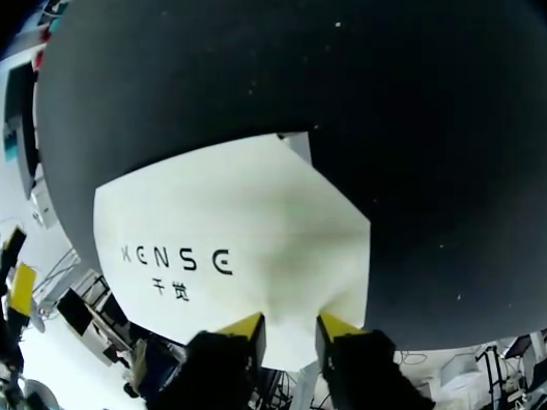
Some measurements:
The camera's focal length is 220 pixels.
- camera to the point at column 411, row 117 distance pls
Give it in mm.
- 96 mm
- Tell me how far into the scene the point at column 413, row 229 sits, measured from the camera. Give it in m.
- 0.121 m
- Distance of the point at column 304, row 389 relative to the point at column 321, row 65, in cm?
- 106.5 cm
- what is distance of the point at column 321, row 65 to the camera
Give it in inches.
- 4.0 in
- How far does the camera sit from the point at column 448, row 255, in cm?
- 11.6 cm
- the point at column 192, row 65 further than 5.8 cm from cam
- yes
